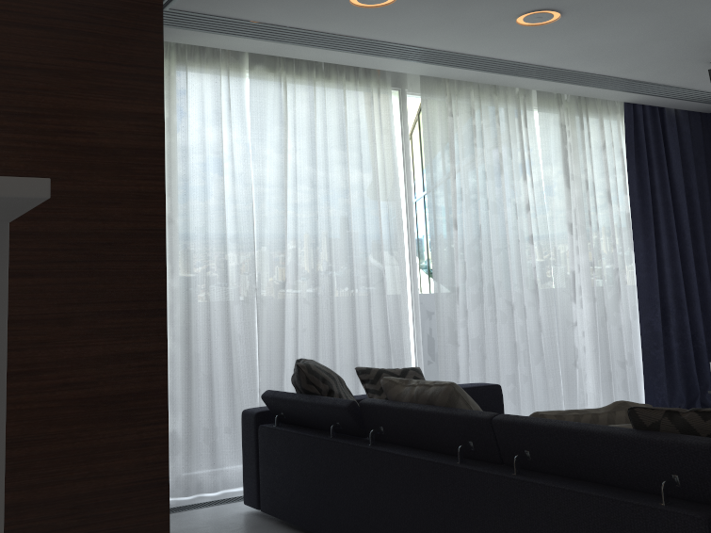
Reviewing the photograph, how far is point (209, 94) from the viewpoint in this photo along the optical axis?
4.92 m

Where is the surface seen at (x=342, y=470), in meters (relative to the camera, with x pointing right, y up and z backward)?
(-0.06, -0.83, -3.54)

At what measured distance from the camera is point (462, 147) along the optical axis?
592cm

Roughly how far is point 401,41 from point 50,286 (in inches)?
114

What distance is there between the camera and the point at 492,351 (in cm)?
588

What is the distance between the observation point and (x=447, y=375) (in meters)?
5.67

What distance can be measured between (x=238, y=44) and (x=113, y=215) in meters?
2.26

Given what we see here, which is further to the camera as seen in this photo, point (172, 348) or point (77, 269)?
point (172, 348)

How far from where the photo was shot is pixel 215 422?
4788 millimetres

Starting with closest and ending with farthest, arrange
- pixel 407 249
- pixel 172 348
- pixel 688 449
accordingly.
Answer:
pixel 688 449 → pixel 172 348 → pixel 407 249

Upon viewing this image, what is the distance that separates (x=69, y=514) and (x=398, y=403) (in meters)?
1.27

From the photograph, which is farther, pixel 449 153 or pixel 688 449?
pixel 449 153

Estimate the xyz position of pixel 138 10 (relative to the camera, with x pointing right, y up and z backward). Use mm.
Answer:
(-788, 927, -2927)

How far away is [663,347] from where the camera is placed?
22.6 ft

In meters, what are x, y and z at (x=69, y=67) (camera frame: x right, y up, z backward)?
(-0.98, 0.68, -2.78)

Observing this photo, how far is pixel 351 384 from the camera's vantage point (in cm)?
529

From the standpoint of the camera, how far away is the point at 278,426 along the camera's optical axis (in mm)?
4094

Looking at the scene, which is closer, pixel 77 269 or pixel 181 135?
pixel 77 269

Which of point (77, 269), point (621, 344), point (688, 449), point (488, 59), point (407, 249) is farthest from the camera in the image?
point (621, 344)

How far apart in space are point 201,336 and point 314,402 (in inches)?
49.7

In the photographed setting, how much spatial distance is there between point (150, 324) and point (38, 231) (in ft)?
1.61

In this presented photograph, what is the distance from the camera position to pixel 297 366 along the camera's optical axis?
3921 mm

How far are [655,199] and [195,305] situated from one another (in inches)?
160
